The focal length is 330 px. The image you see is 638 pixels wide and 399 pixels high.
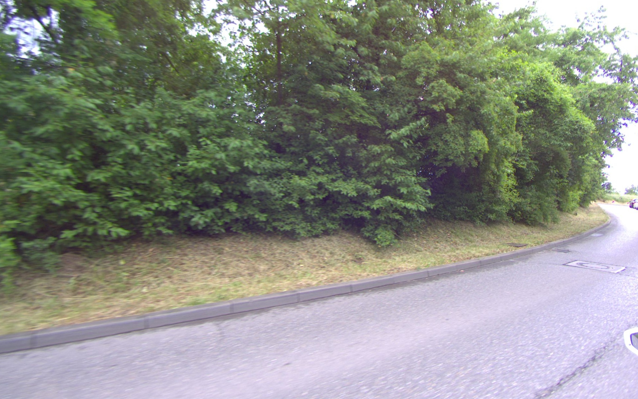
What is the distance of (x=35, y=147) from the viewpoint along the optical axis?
16.4 ft

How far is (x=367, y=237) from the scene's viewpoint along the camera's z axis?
337 inches

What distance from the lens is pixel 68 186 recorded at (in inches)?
197

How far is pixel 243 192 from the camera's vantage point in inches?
304

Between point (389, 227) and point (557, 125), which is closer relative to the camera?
point (389, 227)

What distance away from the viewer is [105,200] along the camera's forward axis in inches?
227

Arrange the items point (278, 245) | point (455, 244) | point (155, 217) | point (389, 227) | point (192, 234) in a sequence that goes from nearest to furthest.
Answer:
point (155, 217) → point (192, 234) → point (278, 245) → point (389, 227) → point (455, 244)

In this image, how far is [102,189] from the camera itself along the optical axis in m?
5.72

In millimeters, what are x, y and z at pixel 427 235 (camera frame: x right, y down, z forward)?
(3255, 1040, 9777)

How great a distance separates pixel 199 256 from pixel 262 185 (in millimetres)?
1814

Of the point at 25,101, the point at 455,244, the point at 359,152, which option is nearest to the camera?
the point at 25,101

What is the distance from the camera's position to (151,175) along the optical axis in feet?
19.2

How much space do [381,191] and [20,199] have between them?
7496mm

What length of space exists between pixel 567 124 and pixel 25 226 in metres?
16.3

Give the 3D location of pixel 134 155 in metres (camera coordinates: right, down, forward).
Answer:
(-3.50, -0.81, 6.28)

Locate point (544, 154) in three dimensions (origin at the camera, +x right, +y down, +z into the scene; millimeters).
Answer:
(9098, -1759, 13202)

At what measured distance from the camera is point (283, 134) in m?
8.66

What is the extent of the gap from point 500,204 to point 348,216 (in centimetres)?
714

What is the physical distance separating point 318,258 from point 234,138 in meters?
2.94

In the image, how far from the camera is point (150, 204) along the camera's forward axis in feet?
19.0

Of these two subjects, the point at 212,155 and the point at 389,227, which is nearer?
the point at 212,155

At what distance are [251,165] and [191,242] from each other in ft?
6.07

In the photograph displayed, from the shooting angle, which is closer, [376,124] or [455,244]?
[376,124]
